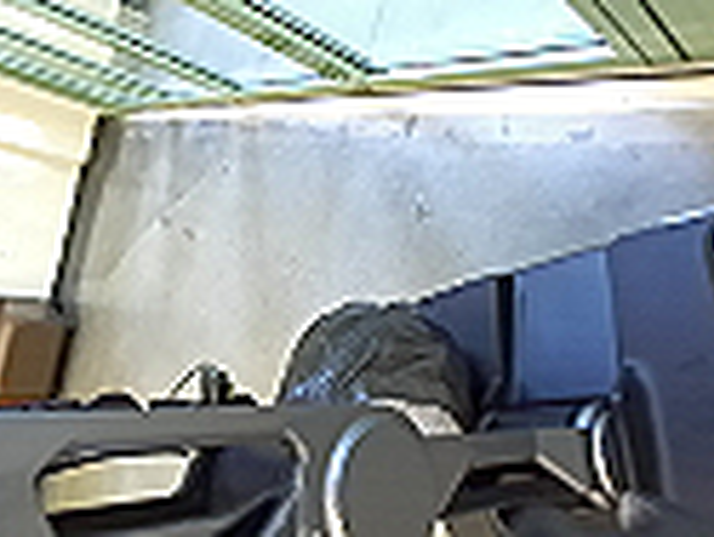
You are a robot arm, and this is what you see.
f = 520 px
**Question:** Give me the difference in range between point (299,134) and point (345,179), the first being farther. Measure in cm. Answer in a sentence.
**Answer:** The depth of point (299,134) minus the depth of point (345,179) comes out to 27 cm.

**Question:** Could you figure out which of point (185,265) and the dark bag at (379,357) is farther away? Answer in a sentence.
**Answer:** Of the two, point (185,265) and the dark bag at (379,357), the farther is point (185,265).

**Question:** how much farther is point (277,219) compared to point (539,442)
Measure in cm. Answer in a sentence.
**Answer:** The camera's distance to point (277,219) is greater than its distance to point (539,442) by 142 cm.

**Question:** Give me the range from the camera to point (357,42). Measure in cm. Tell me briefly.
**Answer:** Point (357,42) has a depth from the camera of 165 cm.

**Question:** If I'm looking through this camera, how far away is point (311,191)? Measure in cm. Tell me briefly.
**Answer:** Point (311,191) is at a depth of 179 cm.

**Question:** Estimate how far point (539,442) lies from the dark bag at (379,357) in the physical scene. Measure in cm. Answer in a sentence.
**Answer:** The estimated distance from point (539,442) to the dark bag at (379,357) is 19 cm.

